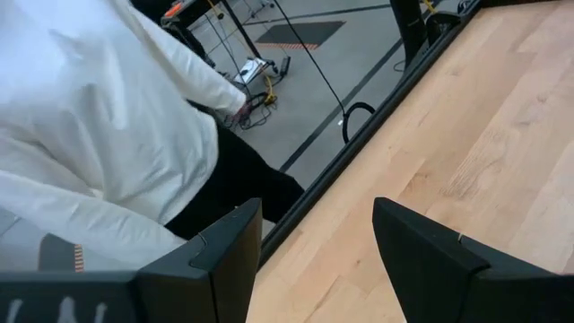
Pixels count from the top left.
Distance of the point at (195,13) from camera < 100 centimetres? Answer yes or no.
no
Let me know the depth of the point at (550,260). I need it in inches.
Relative to the camera, the point at (550,260) sits at a depth of 11.5 inches.
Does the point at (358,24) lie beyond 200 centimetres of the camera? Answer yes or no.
yes
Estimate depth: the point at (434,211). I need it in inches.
The depth of the point at (434,211) is 15.2 inches.
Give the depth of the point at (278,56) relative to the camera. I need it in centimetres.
Seen from the camera, the point at (278,56) lies at a depth of 347.9 centimetres.
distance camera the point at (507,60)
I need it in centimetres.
Seen from the camera, the point at (507,60) lies at a depth of 49.9 centimetres.
